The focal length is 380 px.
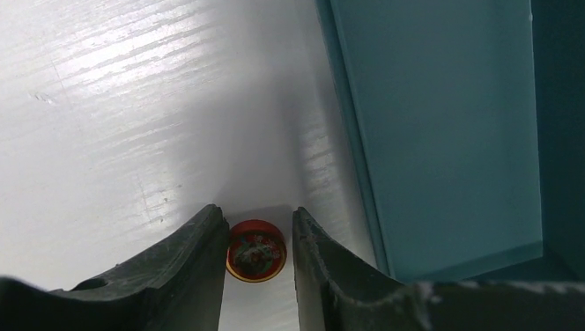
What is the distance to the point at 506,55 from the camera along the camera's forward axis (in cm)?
14.3

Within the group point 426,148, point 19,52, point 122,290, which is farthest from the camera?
point 426,148

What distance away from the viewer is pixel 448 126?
150mm

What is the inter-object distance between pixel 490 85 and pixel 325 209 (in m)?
0.078

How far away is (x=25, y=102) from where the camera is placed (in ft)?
0.422

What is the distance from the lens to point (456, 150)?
0.504ft

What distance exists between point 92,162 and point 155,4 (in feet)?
0.202

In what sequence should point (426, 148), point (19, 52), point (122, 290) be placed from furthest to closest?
point (426, 148), point (19, 52), point (122, 290)

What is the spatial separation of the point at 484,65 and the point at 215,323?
130mm

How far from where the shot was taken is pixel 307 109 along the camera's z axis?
0.466 ft

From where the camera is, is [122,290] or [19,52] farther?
[19,52]

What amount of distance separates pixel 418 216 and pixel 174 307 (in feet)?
0.386

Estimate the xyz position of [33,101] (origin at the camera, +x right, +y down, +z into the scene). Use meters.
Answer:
(-0.092, -0.023, 0.129)

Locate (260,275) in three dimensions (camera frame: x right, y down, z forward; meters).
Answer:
(-0.013, 0.044, 0.152)

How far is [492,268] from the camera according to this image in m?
0.174

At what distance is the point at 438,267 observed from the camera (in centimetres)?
17.1

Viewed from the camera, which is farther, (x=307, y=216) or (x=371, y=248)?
(x=371, y=248)

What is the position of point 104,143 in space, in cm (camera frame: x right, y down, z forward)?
(-6.9, -0.8, 13.7)

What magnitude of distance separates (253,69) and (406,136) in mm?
64

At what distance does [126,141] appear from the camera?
137mm

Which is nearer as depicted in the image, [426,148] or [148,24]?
[148,24]

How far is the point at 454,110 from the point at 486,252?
67 mm

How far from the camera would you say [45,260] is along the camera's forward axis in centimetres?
14.9
